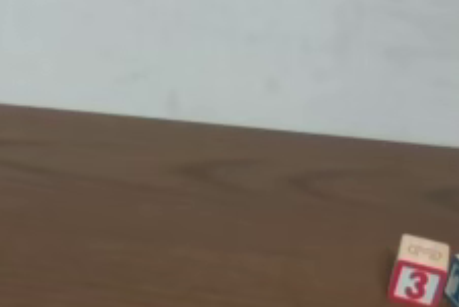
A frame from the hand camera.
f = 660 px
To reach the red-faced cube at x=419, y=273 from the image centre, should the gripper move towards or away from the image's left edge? Away from.
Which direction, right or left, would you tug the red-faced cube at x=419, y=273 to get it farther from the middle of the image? Right.
